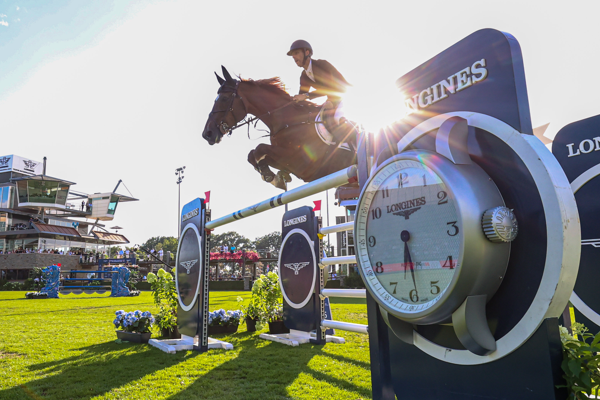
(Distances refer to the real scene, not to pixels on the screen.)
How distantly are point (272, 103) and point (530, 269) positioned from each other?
15.4ft

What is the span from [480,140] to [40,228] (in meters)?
48.3

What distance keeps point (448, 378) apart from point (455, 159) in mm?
1053

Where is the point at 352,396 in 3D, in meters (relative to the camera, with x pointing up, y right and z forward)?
(-1.60, 0.41, 3.64)

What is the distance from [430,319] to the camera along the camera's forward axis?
201 centimetres

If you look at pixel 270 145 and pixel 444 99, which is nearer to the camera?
pixel 444 99

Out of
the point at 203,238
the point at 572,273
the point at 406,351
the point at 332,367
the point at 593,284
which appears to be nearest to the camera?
the point at 572,273

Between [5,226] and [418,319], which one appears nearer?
[418,319]

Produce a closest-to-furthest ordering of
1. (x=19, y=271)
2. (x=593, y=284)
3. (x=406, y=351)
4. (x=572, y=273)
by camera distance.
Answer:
(x=572, y=273)
(x=406, y=351)
(x=593, y=284)
(x=19, y=271)

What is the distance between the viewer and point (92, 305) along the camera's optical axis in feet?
46.3

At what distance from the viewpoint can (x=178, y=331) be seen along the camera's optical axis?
6392 millimetres

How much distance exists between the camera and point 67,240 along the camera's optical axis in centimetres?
4425

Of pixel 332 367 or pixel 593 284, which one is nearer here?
pixel 593 284

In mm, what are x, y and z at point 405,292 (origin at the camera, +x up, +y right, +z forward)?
(-441, 491, 2166)

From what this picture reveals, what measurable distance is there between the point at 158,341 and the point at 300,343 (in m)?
2.01

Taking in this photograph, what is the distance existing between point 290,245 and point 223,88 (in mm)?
2634

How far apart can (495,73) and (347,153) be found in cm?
359

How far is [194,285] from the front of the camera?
5.80 metres

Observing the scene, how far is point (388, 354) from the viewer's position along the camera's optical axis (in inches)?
103

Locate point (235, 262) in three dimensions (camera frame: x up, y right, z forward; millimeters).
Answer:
(-3871, -4166, 26824)

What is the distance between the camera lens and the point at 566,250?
5.65ft

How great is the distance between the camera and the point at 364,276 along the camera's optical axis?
7.90ft

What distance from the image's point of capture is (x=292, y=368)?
4577 millimetres
